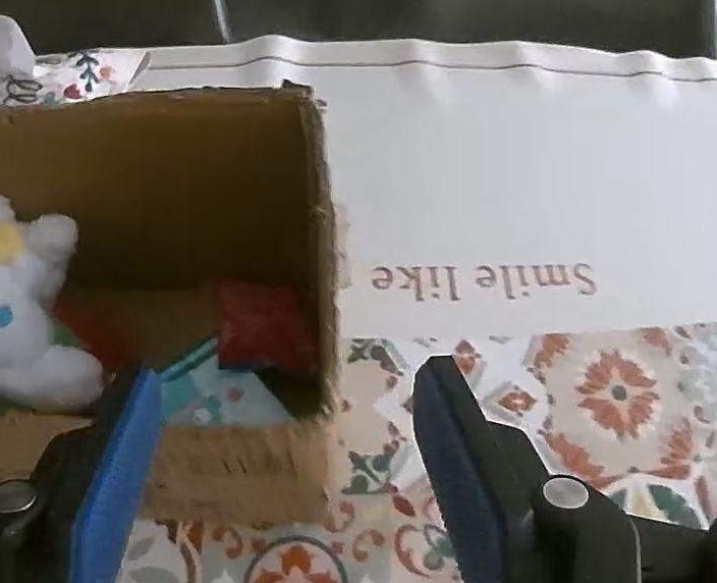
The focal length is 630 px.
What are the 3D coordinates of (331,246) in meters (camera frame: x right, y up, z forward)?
(-0.009, 0.015, 0.209)

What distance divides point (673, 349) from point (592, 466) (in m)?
0.100

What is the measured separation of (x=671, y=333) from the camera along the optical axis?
1.212 feet

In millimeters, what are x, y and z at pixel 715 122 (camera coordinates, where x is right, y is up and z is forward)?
(326, 139, 486)

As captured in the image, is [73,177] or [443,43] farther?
[443,43]

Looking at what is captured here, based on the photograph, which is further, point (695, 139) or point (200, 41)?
point (200, 41)

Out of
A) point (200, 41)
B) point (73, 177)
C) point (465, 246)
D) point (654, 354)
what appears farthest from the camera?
point (200, 41)

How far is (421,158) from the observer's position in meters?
0.448

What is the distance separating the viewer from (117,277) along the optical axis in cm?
35.5

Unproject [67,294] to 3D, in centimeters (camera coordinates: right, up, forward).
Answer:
(-17.9, -0.5, 36.0)

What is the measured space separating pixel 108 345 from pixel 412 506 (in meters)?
0.184

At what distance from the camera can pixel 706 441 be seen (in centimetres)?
32.8

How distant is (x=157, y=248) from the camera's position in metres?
0.332

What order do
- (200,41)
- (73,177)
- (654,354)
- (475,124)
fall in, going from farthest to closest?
(200,41), (475,124), (654,354), (73,177)

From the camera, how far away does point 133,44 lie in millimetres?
519

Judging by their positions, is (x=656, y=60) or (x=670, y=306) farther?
(x=656, y=60)

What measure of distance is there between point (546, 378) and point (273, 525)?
0.172 metres

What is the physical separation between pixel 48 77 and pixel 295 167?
245 millimetres

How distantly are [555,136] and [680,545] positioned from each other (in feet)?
1.422

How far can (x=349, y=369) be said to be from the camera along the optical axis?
35.3cm

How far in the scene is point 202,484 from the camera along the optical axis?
222 millimetres

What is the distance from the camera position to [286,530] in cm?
30.1

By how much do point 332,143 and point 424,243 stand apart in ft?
0.361
